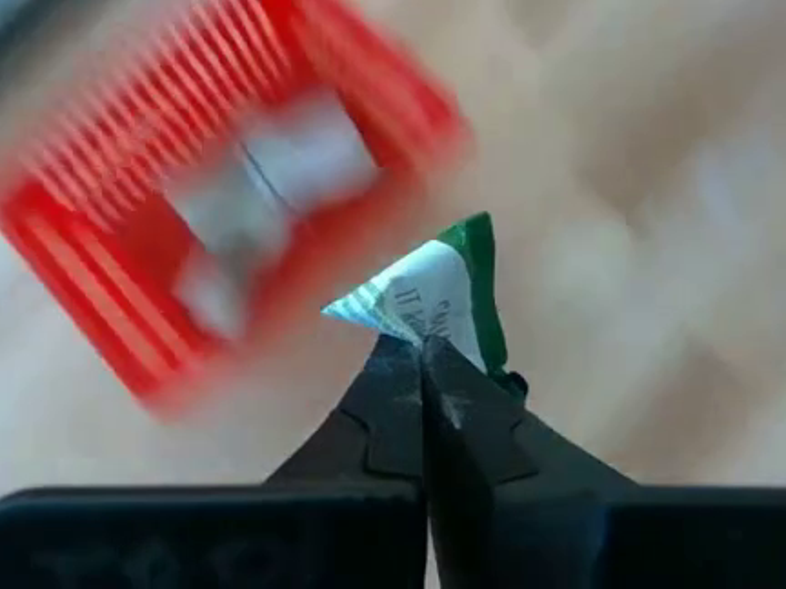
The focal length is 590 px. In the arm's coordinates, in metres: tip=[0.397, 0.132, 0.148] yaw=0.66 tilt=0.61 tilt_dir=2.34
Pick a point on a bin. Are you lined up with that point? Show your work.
Bin: at (222, 195)
Spot straight below the gripper: (421, 400)
Gap right in the picture ~ -0.087 m
Gap up in the picture ~ 0.090 m
Picture right, in the arm's axes = (cos(yaw), sin(yaw)) = (cos(0.66), sin(0.66)) = (0.790, 0.613)
Picture up, in the arm's axes = (-sin(yaw), cos(yaw)) = (-0.613, 0.790)
Move = gap right * picture right + gap up * picture up = -0.087 * (0.790, 0.613) + 0.090 * (-0.613, 0.790) = (-0.124, 0.018) m
Target = tip + move = (0.397, 0.132) + (-0.124, 0.018) = (0.273, 0.150) m
Length of the move = sqrt((-0.124)**2 + 0.018**2) = 0.125 m
Lined up (within 0.02 m)? 0.125 >= 0.02, so no
